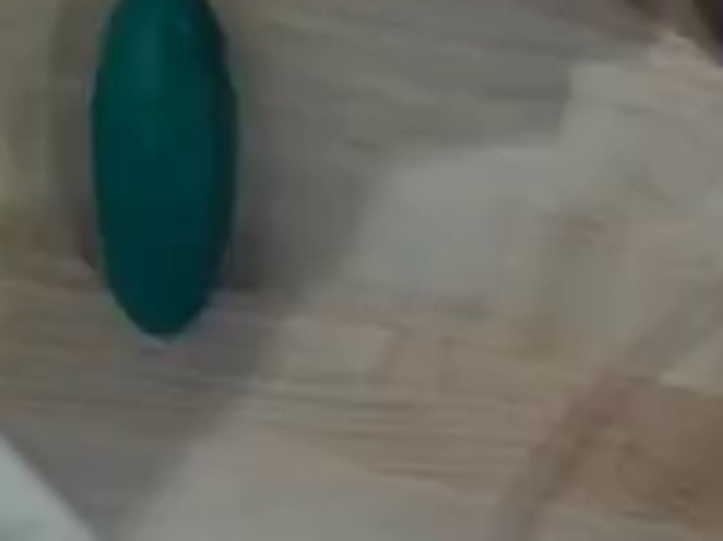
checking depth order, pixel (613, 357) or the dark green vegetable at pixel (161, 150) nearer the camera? Comparing pixel (613, 357) with the dark green vegetable at pixel (161, 150), the nearer to the camera is the dark green vegetable at pixel (161, 150).
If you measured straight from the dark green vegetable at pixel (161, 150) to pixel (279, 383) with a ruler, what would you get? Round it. Straight-line distance, the dark green vegetable at pixel (161, 150) to pixel (279, 383): 9 cm.
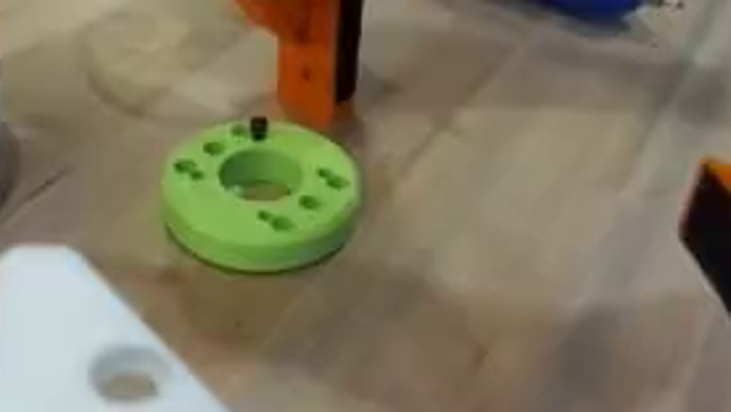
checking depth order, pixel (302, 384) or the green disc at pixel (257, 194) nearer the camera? Comparing pixel (302, 384) with the green disc at pixel (257, 194), the nearer to the camera is pixel (302, 384).
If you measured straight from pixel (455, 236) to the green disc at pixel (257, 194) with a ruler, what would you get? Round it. Straight-line distance, pixel (455, 236) to the green disc at pixel (257, 194): 9 cm.
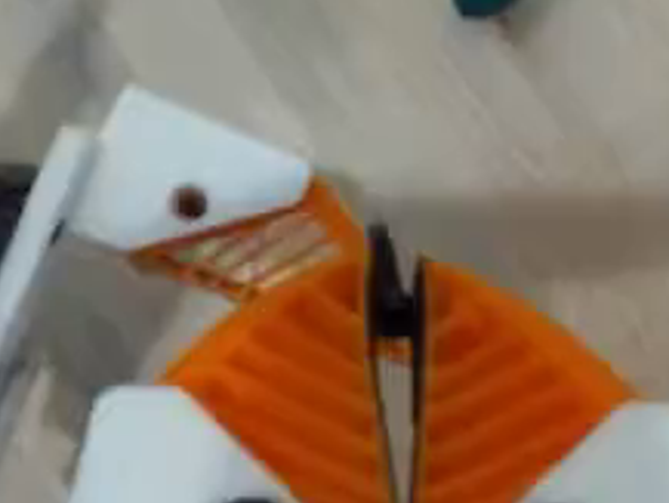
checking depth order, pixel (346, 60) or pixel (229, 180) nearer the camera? Comparing pixel (346, 60) with pixel (229, 180), the nearer to the camera is pixel (229, 180).
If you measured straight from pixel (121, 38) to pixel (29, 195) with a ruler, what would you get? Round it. Straight-line distance, pixel (121, 38) to pixel (29, 195): 21 cm.
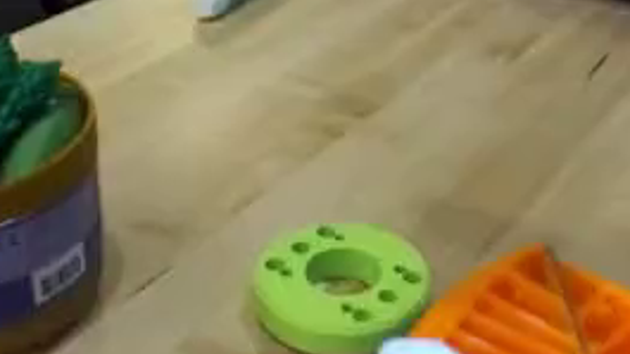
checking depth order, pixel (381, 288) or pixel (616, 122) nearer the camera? Comparing pixel (381, 288) with pixel (616, 122), the nearer to the camera is pixel (381, 288).
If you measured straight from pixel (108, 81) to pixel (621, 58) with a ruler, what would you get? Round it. Straight-line distance, pixel (108, 81) to pixel (621, 58): 40 cm.
